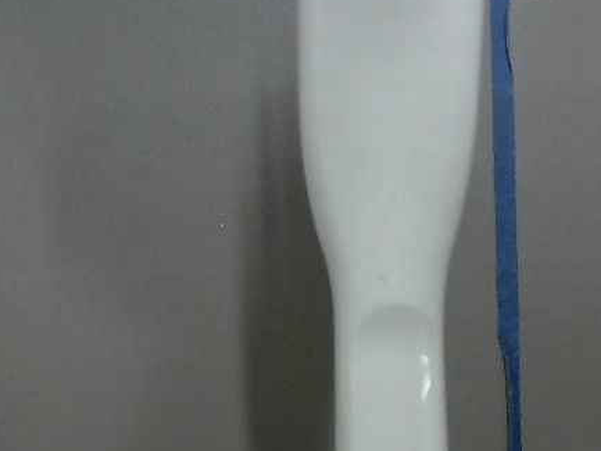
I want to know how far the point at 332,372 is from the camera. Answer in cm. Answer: Approximately 29.2 cm.
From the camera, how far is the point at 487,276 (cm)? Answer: Approximately 29.1 cm.
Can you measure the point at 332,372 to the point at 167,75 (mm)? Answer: Approximately 157 mm.
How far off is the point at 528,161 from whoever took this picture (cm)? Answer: Approximately 29.2 cm.
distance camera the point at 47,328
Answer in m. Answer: Approximately 0.300 m.
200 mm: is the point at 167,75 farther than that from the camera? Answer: Yep.
